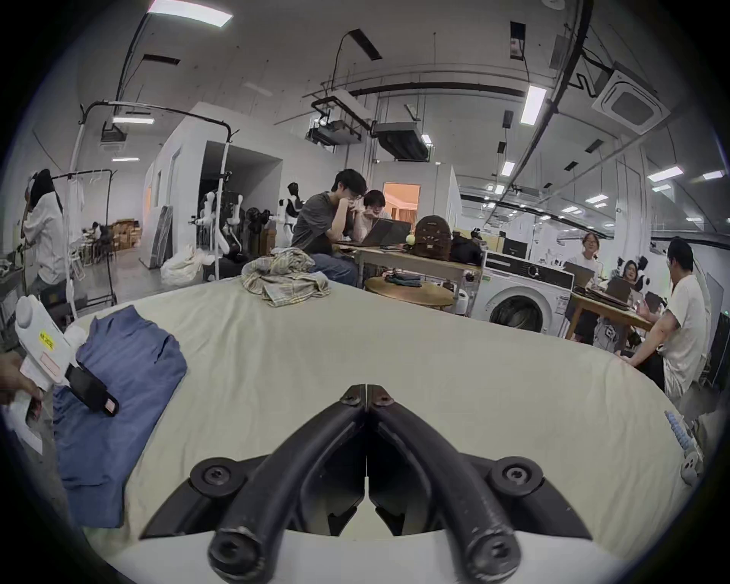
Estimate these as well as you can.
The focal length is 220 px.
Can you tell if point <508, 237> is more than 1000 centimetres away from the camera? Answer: no
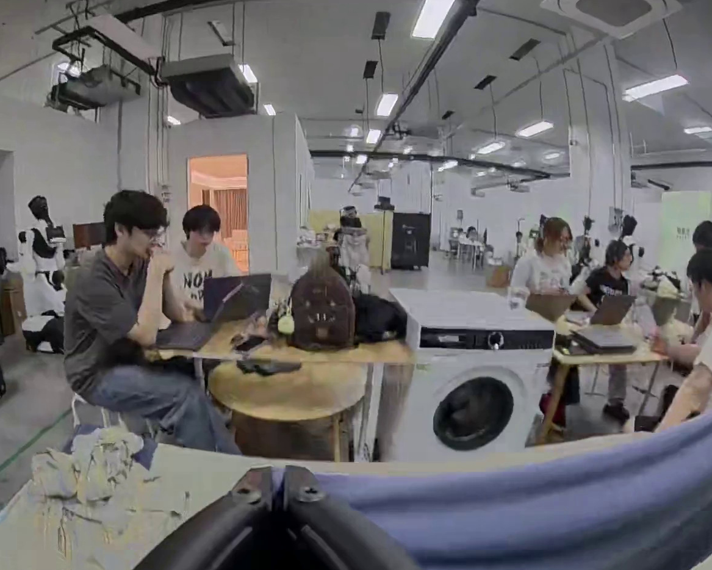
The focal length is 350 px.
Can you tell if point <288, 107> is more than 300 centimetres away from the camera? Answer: yes
